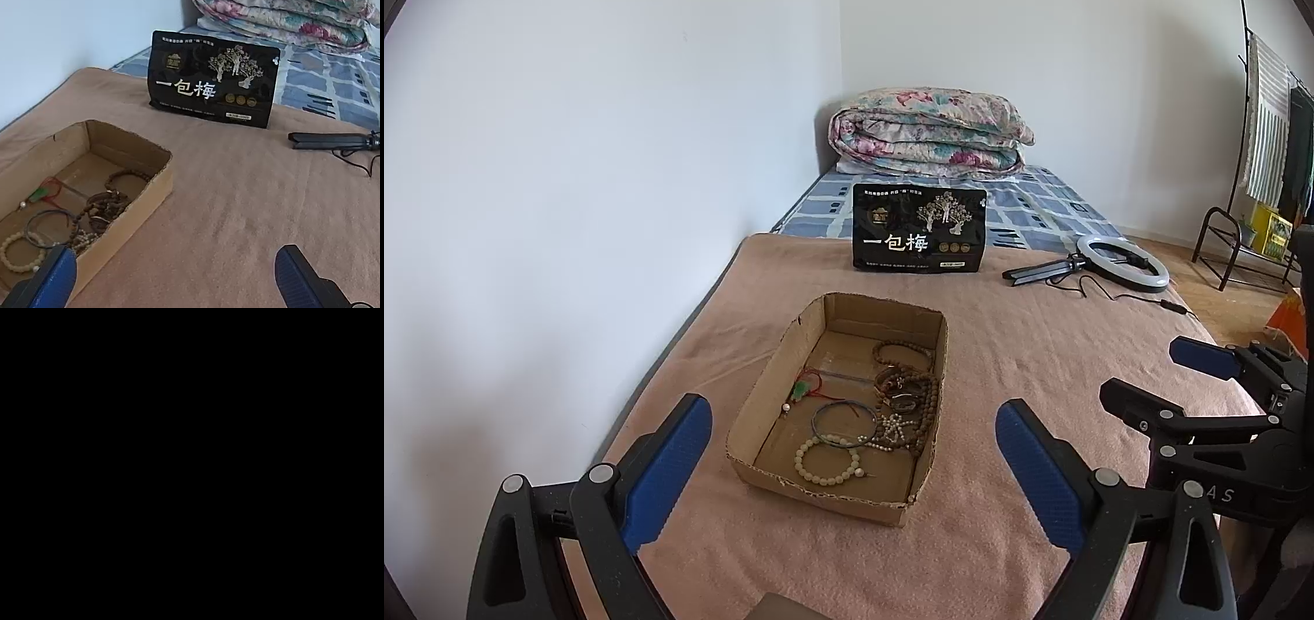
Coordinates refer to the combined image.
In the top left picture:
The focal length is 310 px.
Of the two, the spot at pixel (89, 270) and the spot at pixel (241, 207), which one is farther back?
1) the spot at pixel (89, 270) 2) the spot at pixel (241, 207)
2) the spot at pixel (241, 207)
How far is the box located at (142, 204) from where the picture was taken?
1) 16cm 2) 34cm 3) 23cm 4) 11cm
2) 34cm
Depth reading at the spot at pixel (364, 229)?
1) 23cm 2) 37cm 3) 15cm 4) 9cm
2) 37cm
